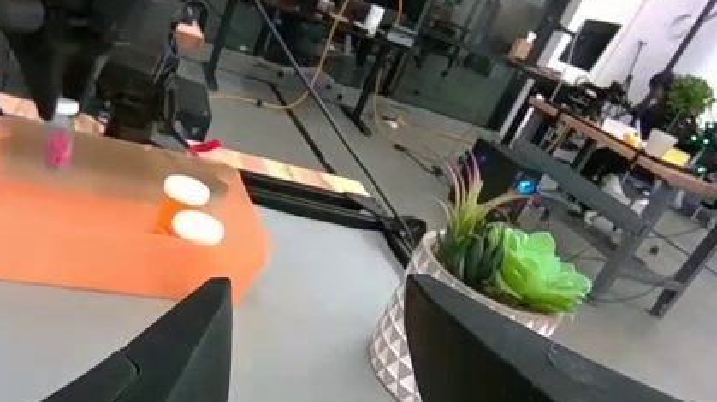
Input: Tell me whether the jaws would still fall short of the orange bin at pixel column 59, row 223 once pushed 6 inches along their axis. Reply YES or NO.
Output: YES
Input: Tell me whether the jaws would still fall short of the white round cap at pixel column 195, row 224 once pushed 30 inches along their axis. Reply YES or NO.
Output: NO
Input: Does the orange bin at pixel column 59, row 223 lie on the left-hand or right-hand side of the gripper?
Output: left
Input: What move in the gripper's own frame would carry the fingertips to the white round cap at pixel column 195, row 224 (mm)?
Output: left 82, down 128, forward 355
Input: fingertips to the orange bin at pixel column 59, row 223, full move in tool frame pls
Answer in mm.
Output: left 178, down 103, forward 297
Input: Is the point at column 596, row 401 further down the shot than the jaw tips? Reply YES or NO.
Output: YES
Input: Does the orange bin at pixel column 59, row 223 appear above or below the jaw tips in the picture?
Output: above
